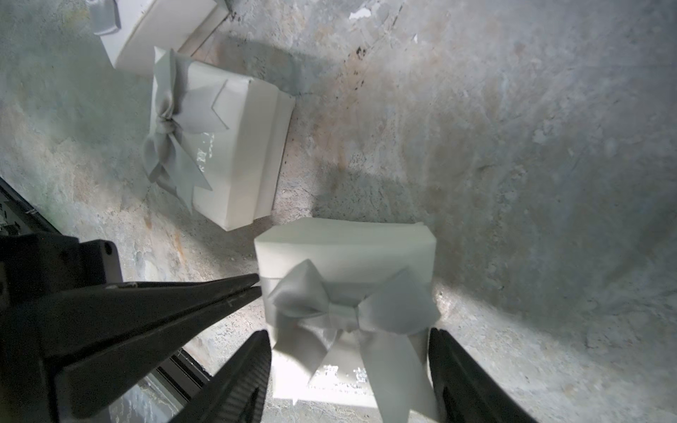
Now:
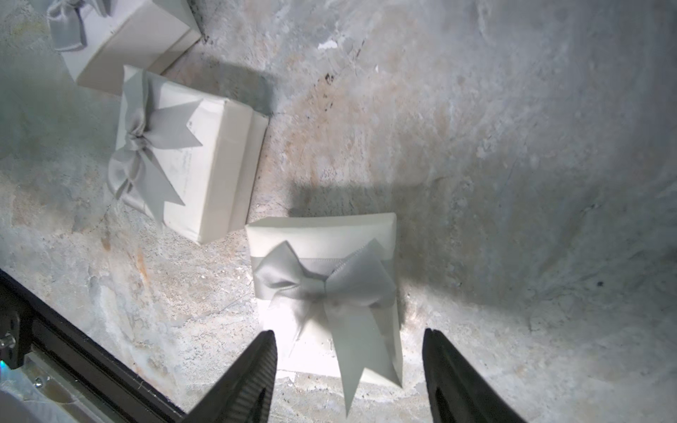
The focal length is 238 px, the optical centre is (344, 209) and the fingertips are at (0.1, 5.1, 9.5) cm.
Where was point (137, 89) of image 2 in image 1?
[165, 70]
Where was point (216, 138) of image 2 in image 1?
[240, 122]
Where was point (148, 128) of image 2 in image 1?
[177, 110]
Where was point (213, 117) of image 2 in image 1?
[237, 99]
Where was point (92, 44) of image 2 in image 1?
[126, 26]
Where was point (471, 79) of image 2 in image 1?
[534, 45]
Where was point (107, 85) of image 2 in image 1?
[141, 67]
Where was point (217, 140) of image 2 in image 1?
[241, 124]
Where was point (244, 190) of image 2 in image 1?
[270, 175]
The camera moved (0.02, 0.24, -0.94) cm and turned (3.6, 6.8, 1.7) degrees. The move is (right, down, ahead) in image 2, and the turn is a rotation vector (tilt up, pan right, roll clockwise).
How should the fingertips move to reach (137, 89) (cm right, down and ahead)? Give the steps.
Same point in image 1: (165, 70)
Lens distortion: small
Without the rotation = (165, 70) rotated by (-3.6, -6.8, -1.7) degrees = (120, 82)
Disparity in x = 120 - 137 = -17 px
Pixels from centre = 120 - 344 = -224 px
Depth = (focal length × move right - pixels from centre × move ahead) / disparity = (238 × 0.02 - (-224) × (-0.94)) / (-17) = (4.76 - 210.56) / (-17) = -205.8 / (-17) = 12.1 cm
Right of the camera ≈ -10.6 cm
Down from the camera ≈ -5.7 cm
Offset = (right, down, depth) - fingertips = (-10.6, -5.7, 12.1) - (0.1, 5.1, 9.5) = (-10.7, -10.8, 2.6) cm
Between the fingers? no
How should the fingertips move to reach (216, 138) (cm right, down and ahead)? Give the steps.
Same point in image 1: (240, 122)
Lens distortion: small
Without the rotation = (240, 122) rotated by (-3.6, -6.8, -1.7) degrees = (205, 137)
Disparity in x = 205 - 216 = -11 px
Pixels from centre = 205 - 344 = -139 px
Depth = (focal length × move right - pixels from centre × move ahead) / disparity = (238 × 0.02 - (-139) × (-0.94)) / (-11) = (4.76 - 130.66) / (-11) = -125.9 / (-11) = 11.4 cm
Right of the camera ≈ -6.1 cm
Down from the camera ≈ -3.2 cm
Offset = (right, down, depth) - fingertips = (-6.1, -3.2, 11.4) - (0.1, 5.1, 9.5) = (-6.2, -8.3, 1.9) cm
Between the fingers? no
